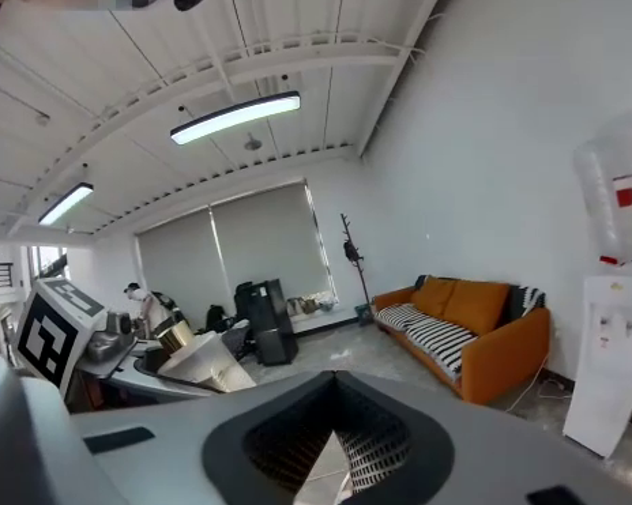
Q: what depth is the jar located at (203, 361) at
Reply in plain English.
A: The camera is separated from the jar located at (203, 361) by 15 centimetres.
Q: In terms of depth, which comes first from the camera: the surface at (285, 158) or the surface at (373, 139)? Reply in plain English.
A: Of the surface at (285, 158) and the surface at (373, 139), nearest the camera position is the surface at (373, 139).
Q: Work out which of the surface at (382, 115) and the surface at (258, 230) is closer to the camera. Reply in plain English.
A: The nearer to the camera, of the surface at (382, 115) and the surface at (258, 230), is the surface at (382, 115).
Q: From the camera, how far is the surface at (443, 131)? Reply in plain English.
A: In this image, the depth of the surface at (443, 131) is roughly 142 centimetres.
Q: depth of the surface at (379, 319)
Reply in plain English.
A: Relative to the camera, the surface at (379, 319) sits at a depth of 227 centimetres.
